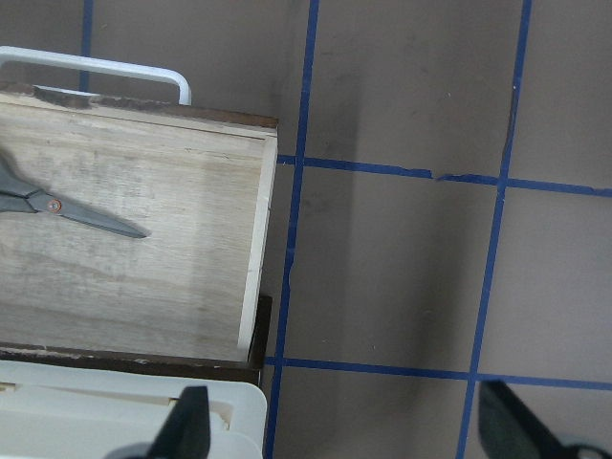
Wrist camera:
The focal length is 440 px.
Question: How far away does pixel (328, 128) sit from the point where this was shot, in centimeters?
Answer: It's about 50.2 centimeters away.

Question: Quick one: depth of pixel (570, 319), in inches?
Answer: I'd say 21.3 inches.

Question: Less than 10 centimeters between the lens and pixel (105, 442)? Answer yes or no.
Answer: No

